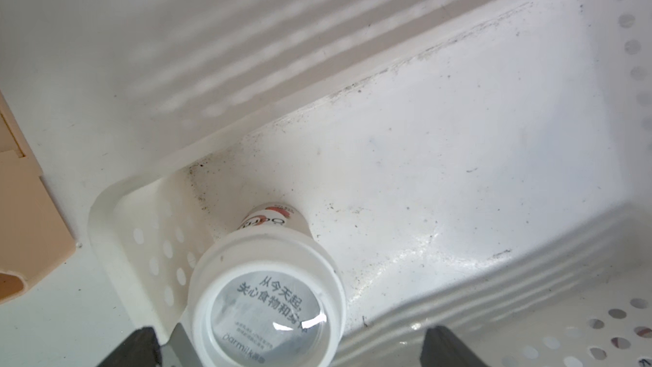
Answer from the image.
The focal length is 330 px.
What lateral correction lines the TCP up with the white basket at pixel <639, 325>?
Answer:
20.8 cm right, more or less.
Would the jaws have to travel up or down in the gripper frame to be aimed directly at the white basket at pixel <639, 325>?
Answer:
It's down in the gripper's frame.
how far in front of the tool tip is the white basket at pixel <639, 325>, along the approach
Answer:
Around 6.9 cm to go.
